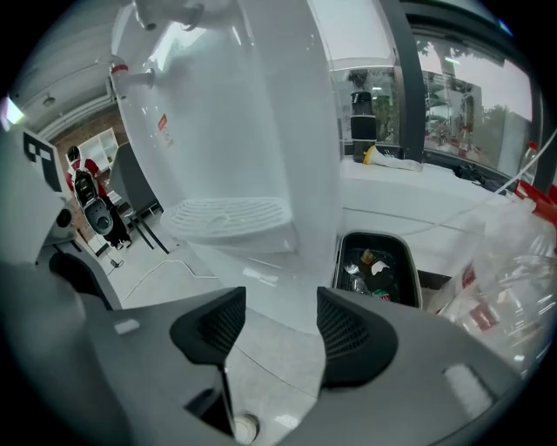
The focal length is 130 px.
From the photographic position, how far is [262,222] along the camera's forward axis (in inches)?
3.66

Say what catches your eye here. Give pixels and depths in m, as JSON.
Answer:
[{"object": "bin", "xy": [379, 238], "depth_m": 0.342}]

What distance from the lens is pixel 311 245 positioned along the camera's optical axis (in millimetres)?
89

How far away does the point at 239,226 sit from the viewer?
9.6 cm

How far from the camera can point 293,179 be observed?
67mm

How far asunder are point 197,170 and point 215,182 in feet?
0.106

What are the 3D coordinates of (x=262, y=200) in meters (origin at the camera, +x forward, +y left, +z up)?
(0.118, 0.014, 0.020)

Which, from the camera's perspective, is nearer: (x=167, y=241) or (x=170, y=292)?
(x=170, y=292)

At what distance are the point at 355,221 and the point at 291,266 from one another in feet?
1.137

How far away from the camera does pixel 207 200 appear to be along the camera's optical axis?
15.8 cm

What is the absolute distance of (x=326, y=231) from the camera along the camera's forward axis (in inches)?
2.98

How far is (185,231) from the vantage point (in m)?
0.111

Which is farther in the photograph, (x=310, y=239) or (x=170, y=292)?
(x=170, y=292)

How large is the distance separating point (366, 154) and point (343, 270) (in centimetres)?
40.0

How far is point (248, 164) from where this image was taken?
10.3 centimetres

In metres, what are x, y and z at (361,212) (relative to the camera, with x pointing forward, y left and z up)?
(0.344, -0.246, 0.031)

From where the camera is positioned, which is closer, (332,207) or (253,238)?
(332,207)

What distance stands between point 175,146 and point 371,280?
0.503 m
